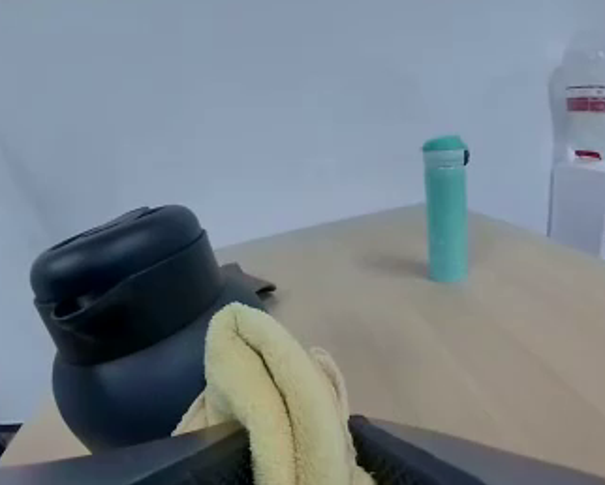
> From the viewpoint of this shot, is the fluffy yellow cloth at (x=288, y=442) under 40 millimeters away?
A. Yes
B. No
B
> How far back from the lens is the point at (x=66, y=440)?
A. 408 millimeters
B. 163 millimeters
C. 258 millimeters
C
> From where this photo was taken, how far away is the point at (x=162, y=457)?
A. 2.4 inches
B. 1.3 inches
A
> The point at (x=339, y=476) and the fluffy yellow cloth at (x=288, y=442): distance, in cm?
2.1 centimeters
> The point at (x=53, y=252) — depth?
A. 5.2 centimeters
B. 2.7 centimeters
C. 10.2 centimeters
C
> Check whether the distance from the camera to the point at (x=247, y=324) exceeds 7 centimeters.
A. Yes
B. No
A
